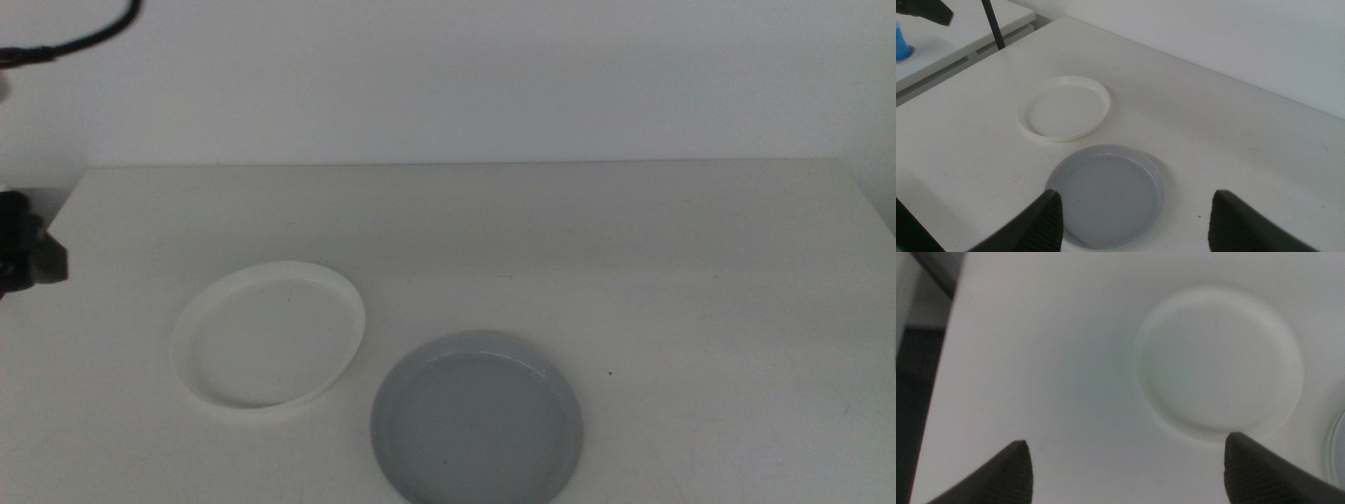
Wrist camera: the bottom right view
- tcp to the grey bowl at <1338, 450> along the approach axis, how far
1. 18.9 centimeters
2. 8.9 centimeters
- 1
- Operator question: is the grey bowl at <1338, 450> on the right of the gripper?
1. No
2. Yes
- 2
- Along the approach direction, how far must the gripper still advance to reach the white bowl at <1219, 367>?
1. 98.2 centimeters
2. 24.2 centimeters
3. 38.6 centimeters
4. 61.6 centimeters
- 2
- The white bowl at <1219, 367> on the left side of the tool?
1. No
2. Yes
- 1
